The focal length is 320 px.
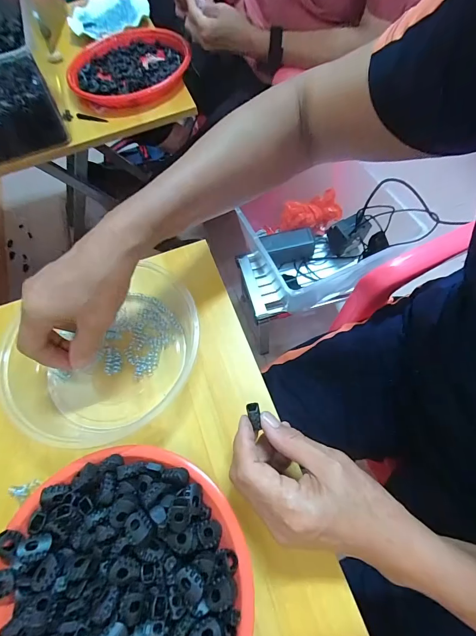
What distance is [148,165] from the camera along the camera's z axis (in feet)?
3.572

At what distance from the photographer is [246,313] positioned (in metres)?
0.972

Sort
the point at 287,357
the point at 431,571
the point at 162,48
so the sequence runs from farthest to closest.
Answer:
the point at 162,48
the point at 287,357
the point at 431,571

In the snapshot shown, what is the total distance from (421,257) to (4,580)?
51.9cm

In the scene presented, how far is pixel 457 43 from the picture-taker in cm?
19.0

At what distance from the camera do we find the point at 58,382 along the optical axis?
0.331 metres

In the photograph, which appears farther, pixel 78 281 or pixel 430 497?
pixel 430 497

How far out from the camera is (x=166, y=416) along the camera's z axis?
12.23 inches

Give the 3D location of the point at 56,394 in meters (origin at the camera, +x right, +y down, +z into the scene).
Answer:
(-0.184, 0.077, 0.326)

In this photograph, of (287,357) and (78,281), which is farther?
(287,357)

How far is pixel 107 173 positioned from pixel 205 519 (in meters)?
1.080

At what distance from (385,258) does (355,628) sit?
0.530 metres

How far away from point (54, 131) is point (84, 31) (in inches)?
15.39

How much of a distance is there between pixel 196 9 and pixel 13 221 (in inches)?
36.44

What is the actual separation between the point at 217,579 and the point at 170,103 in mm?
691

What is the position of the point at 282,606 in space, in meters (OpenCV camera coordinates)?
(0.033, 0.214, 0.238)

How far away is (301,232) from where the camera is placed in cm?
73.2

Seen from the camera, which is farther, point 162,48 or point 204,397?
point 162,48

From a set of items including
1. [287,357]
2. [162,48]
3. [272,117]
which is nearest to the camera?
[272,117]

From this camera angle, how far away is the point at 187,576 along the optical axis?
0.220 m

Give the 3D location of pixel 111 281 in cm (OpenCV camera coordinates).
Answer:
(-10.1, -2.9, 25.6)

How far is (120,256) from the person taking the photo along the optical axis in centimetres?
25.3

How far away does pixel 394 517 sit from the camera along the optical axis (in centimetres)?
21.9
